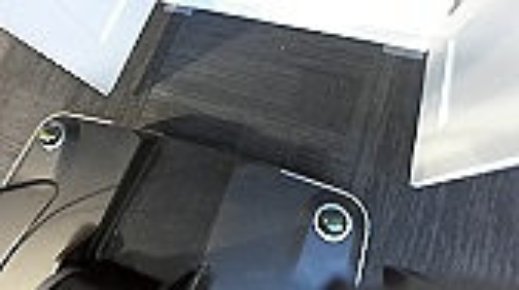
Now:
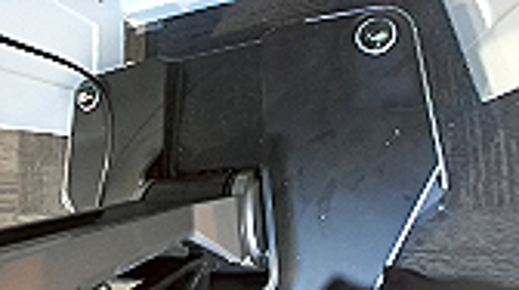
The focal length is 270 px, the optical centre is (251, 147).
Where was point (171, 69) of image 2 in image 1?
[145, 146]
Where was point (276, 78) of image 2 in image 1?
[232, 213]
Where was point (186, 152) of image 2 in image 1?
[119, 240]
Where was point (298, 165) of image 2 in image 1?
out of view
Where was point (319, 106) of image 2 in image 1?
[258, 263]
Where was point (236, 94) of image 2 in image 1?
[194, 201]
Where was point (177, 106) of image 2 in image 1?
[134, 185]
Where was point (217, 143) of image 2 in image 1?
[154, 245]
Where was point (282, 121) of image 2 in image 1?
[219, 261]
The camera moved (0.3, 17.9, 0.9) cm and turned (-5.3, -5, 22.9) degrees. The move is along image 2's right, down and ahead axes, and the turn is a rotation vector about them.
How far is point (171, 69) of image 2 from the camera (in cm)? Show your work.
Match in image 1: (145, 146)
Lens distortion: small
Corrected for the turn = (145, 146) rotated by (5.3, 5, -22.9) degrees = (174, 158)
Disparity in y = 158 − 69 = 89 px
Pixels from centre = 158 − 147 = 11 px
Depth = (focal length × move down − pixels from centre × move ahead) ÷ disparity = (270 × 17.9 − 11 × 0.9) ÷ 89 = (4833 − 9.9) ÷ 89 = 4823.1 ÷ 89 = 54.2 cm
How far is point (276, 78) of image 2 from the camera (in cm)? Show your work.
Match in image 1: (232, 213)
Lens distortion: small
Corrected for the turn = (232, 213) rotated by (5.3, 5, -22.9) degrees = (277, 185)
Disparity in y = 185 − 78 = 107 px
Pixels from centre = 185 − 147 = 38 px
Depth = (focal length × move down − pixels from centre × move ahead) ÷ disparity = (270 × 17.9 − 38 × 0.9) ÷ 107 = (4833 − 34.2) ÷ 107 = 4798.8 ÷ 107 = 44.8 cm
